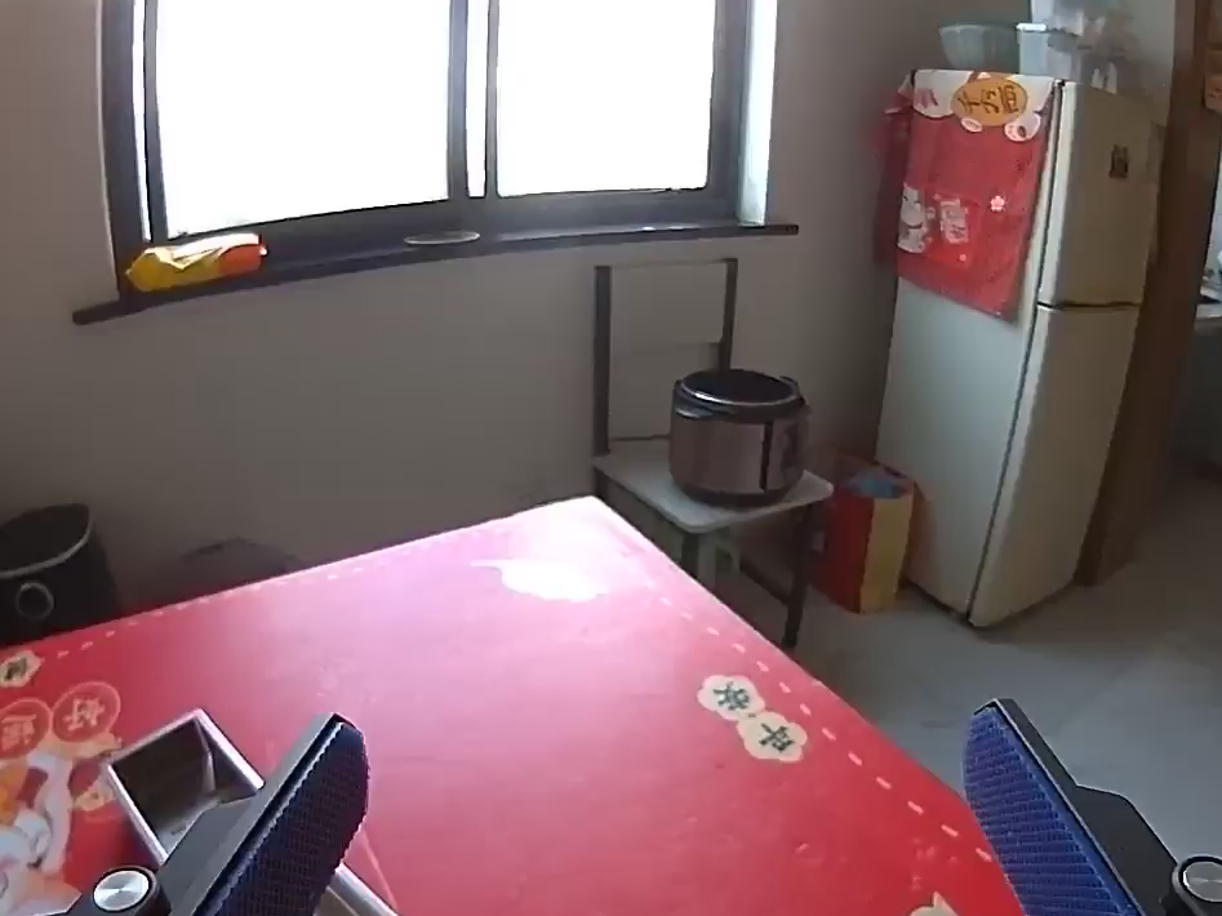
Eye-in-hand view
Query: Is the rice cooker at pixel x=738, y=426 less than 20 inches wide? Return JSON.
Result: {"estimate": true}
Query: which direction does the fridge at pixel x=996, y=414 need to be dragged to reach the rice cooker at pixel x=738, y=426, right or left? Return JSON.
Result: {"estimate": "left"}
